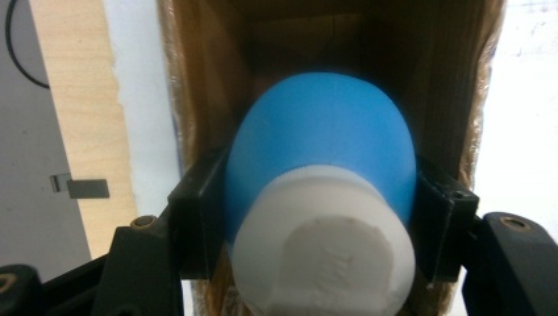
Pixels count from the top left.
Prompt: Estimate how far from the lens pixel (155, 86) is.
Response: about 26cm

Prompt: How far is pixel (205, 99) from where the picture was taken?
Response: about 12cm

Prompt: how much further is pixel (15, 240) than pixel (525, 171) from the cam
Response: about 83cm

